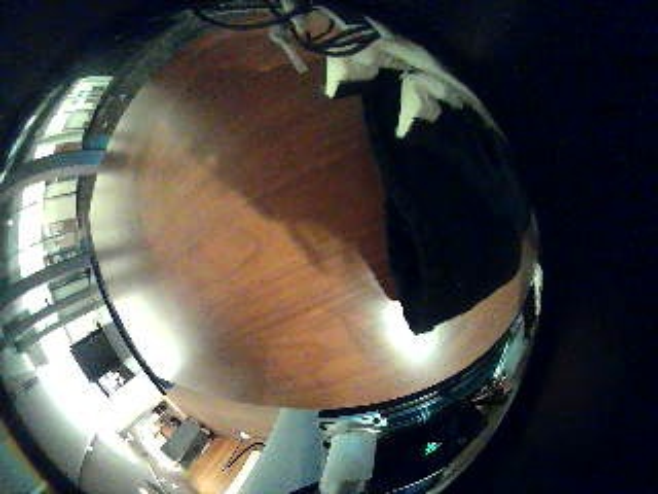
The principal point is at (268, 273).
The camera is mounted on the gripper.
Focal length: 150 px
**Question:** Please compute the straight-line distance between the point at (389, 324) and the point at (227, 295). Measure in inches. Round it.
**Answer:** 5 inches

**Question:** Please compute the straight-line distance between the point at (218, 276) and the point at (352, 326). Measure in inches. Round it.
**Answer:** 4 inches

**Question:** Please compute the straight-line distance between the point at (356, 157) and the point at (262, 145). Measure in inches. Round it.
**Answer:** 2 inches

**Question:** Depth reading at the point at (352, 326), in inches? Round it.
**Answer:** 4 inches

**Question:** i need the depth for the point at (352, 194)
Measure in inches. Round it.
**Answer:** 3 inches

